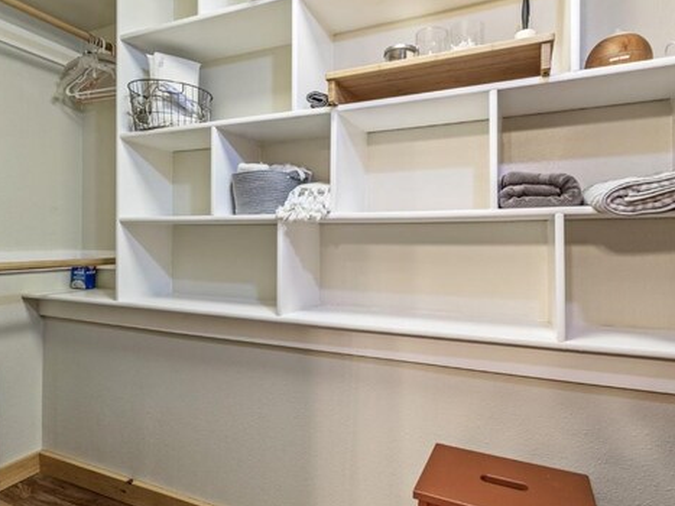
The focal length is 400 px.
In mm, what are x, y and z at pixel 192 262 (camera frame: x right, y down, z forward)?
(-619, 38, 1753)

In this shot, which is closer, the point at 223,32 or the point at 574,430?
the point at 574,430

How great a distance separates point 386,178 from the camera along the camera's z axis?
4.55 feet

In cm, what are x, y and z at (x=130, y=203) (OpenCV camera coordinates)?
(-81, -20, 161)

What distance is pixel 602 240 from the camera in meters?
1.10

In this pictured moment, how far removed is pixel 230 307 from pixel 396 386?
0.64 metres

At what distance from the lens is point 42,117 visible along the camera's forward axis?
1859 millimetres

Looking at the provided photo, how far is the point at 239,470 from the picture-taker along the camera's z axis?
4.85 ft

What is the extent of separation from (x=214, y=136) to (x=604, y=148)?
3.98 feet

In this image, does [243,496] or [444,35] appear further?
[243,496]

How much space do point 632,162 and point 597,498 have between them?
0.89 metres

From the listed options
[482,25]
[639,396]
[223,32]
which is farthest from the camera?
[223,32]

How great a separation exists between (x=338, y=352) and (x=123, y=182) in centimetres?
107

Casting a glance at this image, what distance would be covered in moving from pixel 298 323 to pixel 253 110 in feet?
2.95

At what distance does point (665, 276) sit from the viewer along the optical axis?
41.0 inches

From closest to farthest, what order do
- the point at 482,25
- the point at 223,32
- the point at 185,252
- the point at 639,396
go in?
the point at 639,396 → the point at 482,25 → the point at 223,32 → the point at 185,252

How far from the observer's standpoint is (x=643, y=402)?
0.95m

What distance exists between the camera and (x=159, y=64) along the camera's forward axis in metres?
1.48

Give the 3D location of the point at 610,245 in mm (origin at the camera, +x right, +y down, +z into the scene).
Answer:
(767, -23, 1090)

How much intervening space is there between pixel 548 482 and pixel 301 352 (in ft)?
2.51

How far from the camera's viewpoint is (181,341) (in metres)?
1.55

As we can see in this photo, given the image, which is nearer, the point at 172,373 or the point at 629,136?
the point at 629,136

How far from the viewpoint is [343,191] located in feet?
4.06
